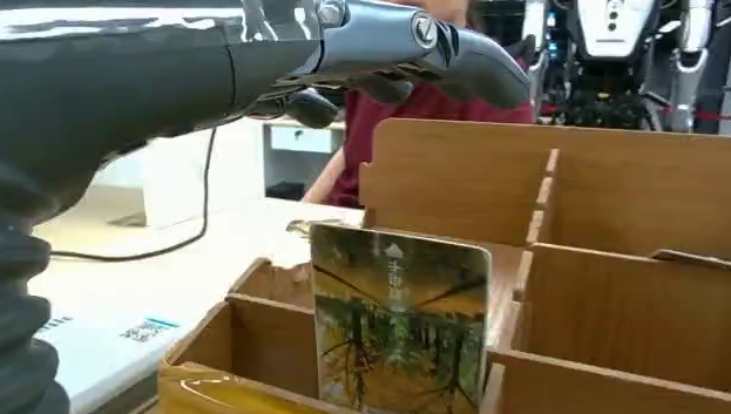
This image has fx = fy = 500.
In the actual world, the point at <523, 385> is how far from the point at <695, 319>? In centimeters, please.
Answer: 6.5 cm.
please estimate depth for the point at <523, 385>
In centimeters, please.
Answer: 13.6 cm.
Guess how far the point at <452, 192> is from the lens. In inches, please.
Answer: 10.2 in.
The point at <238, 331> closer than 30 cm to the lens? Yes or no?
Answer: Yes.
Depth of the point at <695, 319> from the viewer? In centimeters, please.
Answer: 15.3 cm.
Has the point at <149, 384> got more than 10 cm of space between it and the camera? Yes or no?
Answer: Yes.
